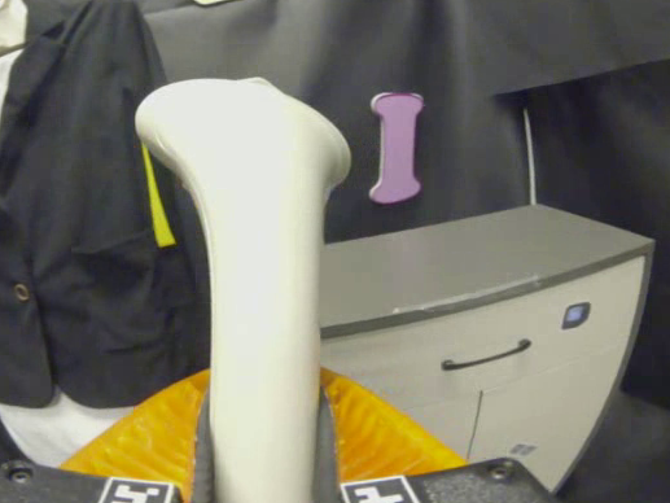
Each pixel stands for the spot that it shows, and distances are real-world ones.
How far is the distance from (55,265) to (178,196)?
182 millimetres

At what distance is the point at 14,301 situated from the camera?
1.329 ft

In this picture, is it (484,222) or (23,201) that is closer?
(23,201)

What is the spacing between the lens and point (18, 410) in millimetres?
426

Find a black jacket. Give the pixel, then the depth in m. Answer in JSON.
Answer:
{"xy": [49, 214], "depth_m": 0.406}

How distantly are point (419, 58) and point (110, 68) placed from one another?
2.373 ft

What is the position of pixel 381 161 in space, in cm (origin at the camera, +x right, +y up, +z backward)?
(11.2, 23.5, -94.3)

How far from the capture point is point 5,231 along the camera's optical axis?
1.285ft

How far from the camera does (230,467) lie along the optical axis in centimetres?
9.8

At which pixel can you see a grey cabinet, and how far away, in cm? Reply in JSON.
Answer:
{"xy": [503, 316], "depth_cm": 44.6}

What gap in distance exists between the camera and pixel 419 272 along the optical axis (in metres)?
0.531

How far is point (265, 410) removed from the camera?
0.110 meters

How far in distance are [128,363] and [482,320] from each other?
0.416 metres

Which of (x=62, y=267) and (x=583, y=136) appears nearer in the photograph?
(x=62, y=267)

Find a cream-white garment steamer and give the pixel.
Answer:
(255, 275)

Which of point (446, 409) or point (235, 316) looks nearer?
point (235, 316)

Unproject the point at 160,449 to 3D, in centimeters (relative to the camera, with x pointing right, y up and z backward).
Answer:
(-4.2, -6.0, -8.9)

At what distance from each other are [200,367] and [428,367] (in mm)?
280

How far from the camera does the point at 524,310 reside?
448 millimetres

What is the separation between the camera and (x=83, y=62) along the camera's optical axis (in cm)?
39.0
